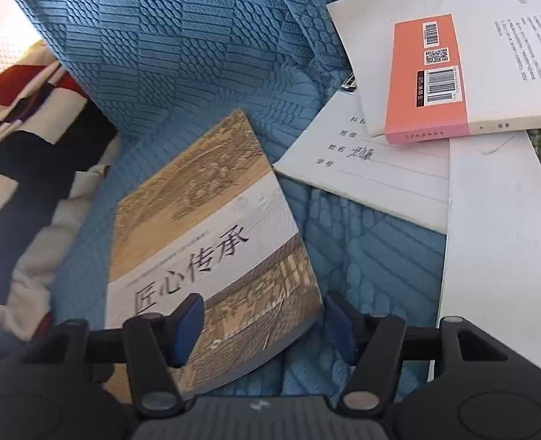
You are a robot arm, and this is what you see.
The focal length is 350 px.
<question>Roughly how far is the surface at 488,180 from the surface at 259,33 in the actual scene? (Unit: centimetres) Return JSON.</question>
<answer>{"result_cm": 28.9}</answer>
<question>Give the range difference of the surface at 11,88 relative to the surface at 340,73. (Unit: centimetres) Return JSON.</question>
<answer>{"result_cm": 19.0}</answer>
<question>Compute the depth of the surface at 259,33 in camera coordinates. (Unit: centimetres) Return JSON.</question>
<answer>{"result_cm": 34.3}</answer>
<question>If I'm looking through this camera, how far away is the surface at 311,367? (Unit: centimetres) Return JSON.</question>
<answer>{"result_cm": 16.5}</answer>
<question>Ranking the surface at 488,180 and the surface at 50,305 by distance from the camera, which comes out farther? Return JSON.</question>
<answer>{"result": "surface at 50,305"}</answer>
<question>Distance from the surface at 311,367 to the surface at 340,7? (Unit: centimetres) Return JSON.</question>
<answer>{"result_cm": 30.2}</answer>
<question>Check whether the distance from the camera to the surface at 340,7 is below 50cm. Return JSON.</question>
<answer>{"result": true}</answer>
<question>So how far is the surface at 50,305 from the surface at 11,88? (Unit: centimetres) Return JSON.</question>
<answer>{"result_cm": 46.0}</answer>
